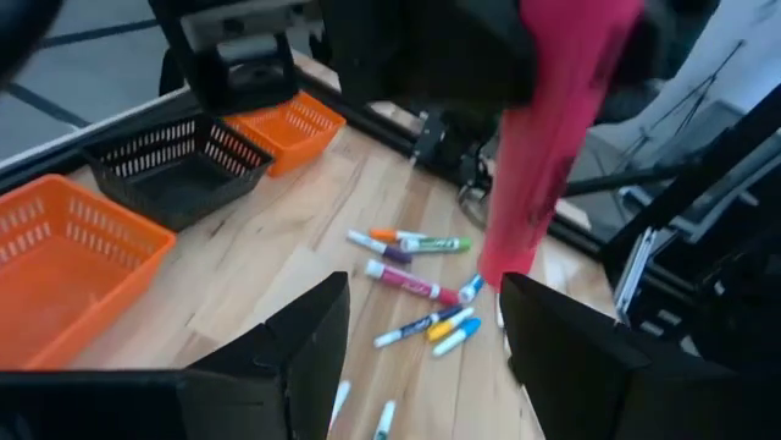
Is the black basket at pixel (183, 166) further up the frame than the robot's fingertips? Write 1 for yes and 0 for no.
1.
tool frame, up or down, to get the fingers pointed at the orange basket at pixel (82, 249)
You'd move down.
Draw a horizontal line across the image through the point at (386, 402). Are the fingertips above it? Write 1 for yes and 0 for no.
1.
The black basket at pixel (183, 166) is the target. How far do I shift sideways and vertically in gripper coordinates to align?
You'd move 25.8 cm to the left and 4.0 cm down.
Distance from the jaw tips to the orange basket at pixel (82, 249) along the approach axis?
Still 21.2 cm.
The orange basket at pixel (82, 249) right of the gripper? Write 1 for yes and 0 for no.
0
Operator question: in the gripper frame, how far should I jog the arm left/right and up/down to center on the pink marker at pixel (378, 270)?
The alignment correction needed for the pink marker at pixel (378, 270) in the tool frame is 2.8 cm to the left and 15.7 cm down.
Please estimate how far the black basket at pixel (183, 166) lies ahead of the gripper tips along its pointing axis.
That'd be 36.1 cm.
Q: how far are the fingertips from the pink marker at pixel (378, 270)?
Distance is 36.2 cm.
